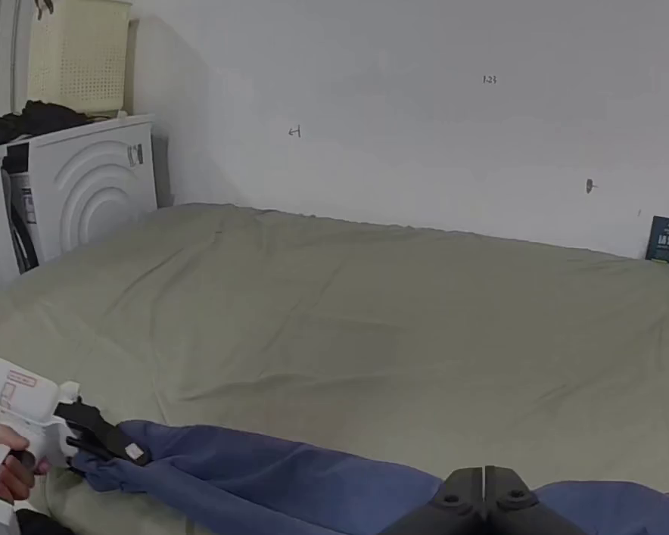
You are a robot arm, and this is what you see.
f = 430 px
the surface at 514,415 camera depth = 48.5 centimetres.
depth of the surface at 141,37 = 164.3 centimetres.
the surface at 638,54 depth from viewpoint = 91.5 centimetres.
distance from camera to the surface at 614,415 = 45.4 centimetres.
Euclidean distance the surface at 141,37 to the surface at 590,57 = 175.4 centimetres.
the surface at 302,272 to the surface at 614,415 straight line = 69.1 centimetres.
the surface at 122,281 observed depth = 95.6 centimetres.
